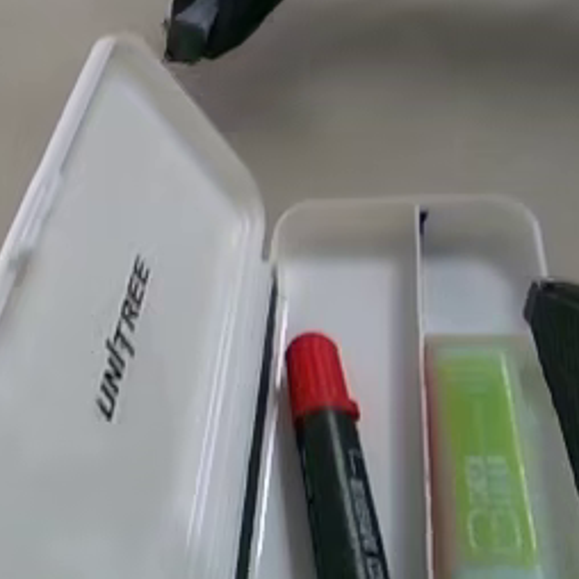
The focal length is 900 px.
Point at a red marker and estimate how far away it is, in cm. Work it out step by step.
Pixel: (352, 559)
Endpoints: (316, 569), (383, 557)
Size in pixels = √((383 - 316)² + (569 - 557)²) = 68 px
Actual size ≈ 1.7 cm
Distance = focal length · actual size / size in pixels = 900 · 1.7 / 68 = 22.5 cm
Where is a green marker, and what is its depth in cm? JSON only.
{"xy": [488, 550], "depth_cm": 22.2}
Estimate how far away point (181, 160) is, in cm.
28.3
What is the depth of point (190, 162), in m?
0.287
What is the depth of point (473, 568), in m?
0.219
